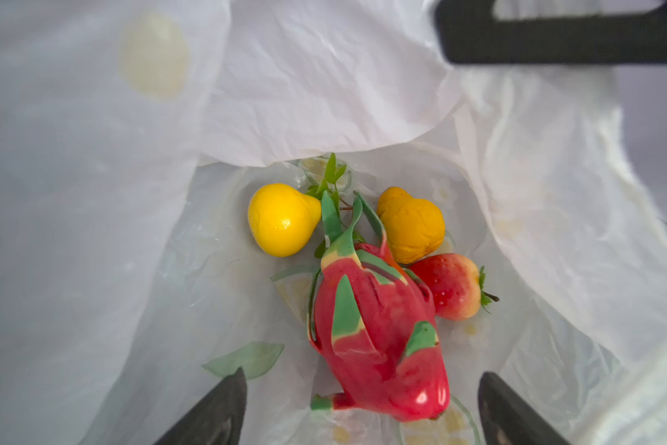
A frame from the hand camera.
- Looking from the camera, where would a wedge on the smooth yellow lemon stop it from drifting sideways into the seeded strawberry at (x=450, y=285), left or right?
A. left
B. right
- B
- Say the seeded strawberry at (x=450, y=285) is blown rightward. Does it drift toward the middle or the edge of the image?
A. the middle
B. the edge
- B
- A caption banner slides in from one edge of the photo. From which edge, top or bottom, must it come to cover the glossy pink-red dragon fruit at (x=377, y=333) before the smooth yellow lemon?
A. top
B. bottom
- B
